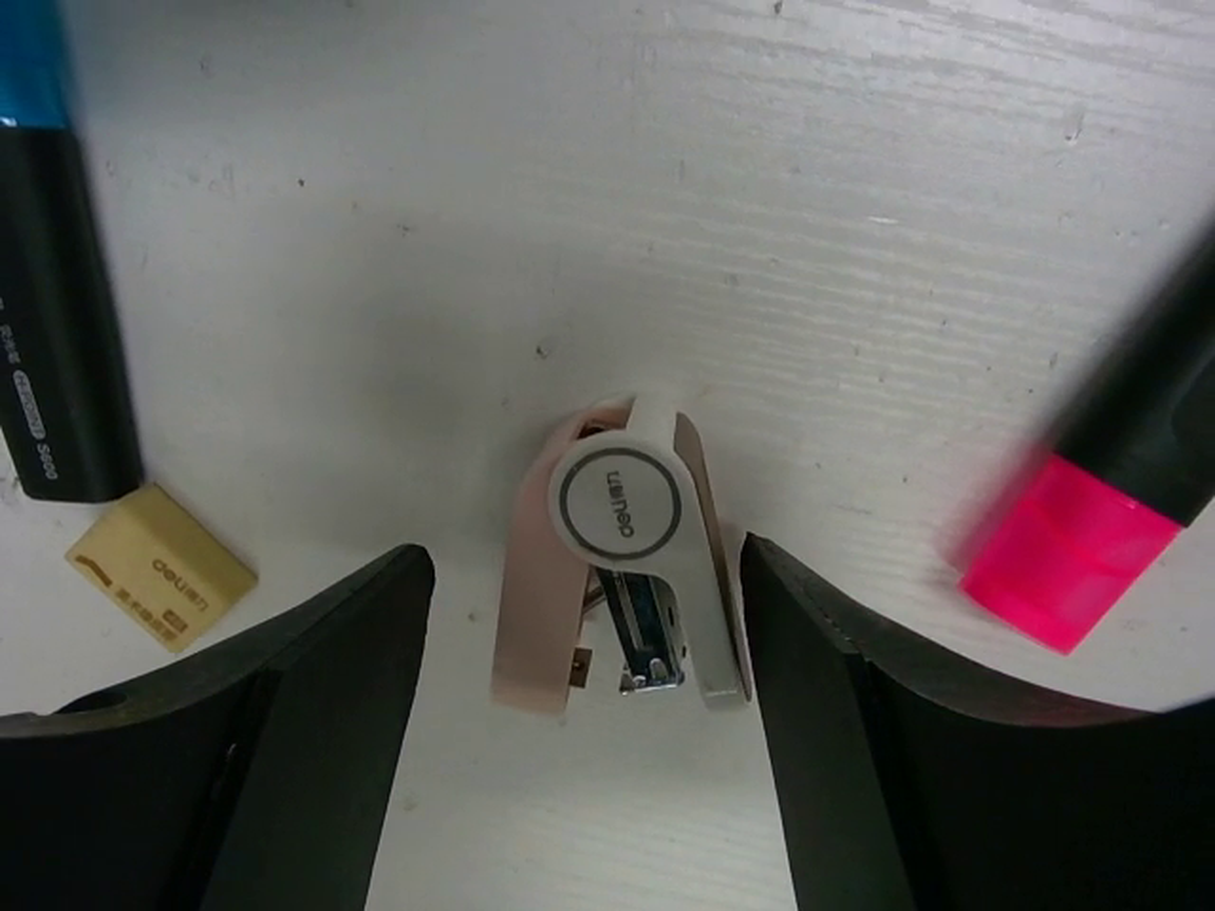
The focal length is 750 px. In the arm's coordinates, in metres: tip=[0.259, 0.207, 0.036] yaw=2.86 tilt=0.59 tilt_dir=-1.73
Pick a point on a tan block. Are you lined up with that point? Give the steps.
Tan block: at (175, 579)
Where the gripper would land: (585, 557)
Gap right in the picture ≈ -0.090 m
Gap up in the picture ≈ -0.007 m
Picture right, in the arm's axes = (cos(yaw), sin(yaw)) = (cos(2.86), sin(2.86)) = (-0.961, 0.278)
Picture up, in the arm's axes = (-sin(yaw), cos(yaw)) = (-0.278, -0.961)
Move = gap right · picture right + gap up · picture up = -0.090 · (-0.961, 0.278) + (-0.007) · (-0.278, -0.961) = (0.088, -0.018) m
Goal = tip + move = (0.259, 0.207) + (0.088, -0.018) = (0.347, 0.189) m
Length of the move = √(0.088² + (-0.018)²) = 0.090 m
Lined up (within 0.02 m)? 0.090 ≥ 0.02, so no
